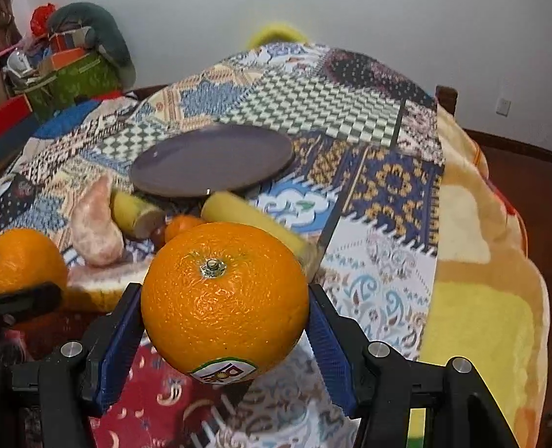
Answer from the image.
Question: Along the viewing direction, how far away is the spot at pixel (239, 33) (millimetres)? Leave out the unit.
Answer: 1283

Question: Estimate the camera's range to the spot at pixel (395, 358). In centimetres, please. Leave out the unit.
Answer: 7.3

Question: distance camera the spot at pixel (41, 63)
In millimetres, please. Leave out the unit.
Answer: 1096

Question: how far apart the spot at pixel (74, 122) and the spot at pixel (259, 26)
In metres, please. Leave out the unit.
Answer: 0.960

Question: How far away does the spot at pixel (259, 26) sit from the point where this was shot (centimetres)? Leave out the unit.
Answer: 124.1

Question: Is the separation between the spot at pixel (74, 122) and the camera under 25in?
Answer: No.

